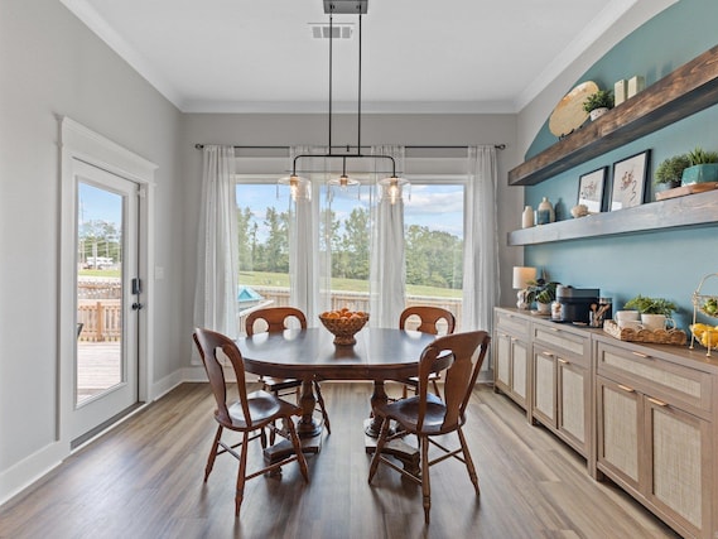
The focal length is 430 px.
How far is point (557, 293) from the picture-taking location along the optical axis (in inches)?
126

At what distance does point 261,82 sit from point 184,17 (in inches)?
43.5

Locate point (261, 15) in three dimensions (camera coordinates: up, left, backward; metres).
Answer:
(1.83, 0.70, -3.06)

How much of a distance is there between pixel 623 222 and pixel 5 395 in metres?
3.64

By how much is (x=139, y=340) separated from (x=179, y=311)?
733 mm

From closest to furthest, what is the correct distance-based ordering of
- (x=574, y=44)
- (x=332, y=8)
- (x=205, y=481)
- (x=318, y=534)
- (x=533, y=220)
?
1. (x=318, y=534)
2. (x=205, y=481)
3. (x=332, y=8)
4. (x=574, y=44)
5. (x=533, y=220)

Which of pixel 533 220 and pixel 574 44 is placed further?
pixel 533 220

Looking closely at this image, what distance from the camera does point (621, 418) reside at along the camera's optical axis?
2331mm

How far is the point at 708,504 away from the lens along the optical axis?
1783mm

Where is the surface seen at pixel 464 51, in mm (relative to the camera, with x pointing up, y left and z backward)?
(1817, -881, -3562)

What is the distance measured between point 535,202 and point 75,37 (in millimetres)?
4116

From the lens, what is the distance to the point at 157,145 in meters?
4.10

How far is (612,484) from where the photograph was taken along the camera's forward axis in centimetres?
251

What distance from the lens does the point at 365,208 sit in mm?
4690

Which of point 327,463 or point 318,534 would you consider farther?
point 327,463

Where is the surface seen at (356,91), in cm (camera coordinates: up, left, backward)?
(181, 3, -432)

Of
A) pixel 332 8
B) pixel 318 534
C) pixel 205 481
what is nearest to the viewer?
pixel 318 534

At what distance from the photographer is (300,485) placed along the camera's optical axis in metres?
2.44

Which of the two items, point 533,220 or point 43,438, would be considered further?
point 533,220

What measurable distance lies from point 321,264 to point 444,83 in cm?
220

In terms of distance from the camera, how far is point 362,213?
4.69 metres

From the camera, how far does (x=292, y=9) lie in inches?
118

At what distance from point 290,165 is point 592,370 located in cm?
343
